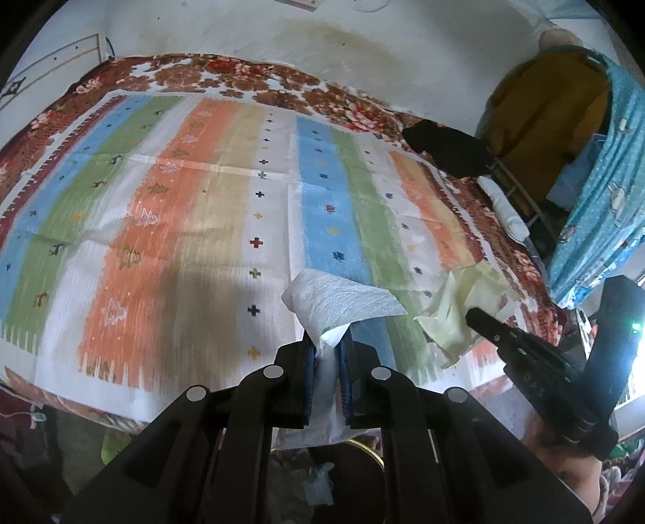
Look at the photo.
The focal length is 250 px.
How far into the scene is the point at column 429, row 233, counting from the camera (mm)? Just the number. 597
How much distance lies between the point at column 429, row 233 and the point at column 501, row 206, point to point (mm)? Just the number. 650
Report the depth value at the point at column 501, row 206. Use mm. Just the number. 905
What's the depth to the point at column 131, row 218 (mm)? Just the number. 298
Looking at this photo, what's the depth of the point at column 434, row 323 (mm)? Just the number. 180
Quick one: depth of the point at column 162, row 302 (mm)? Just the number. 259
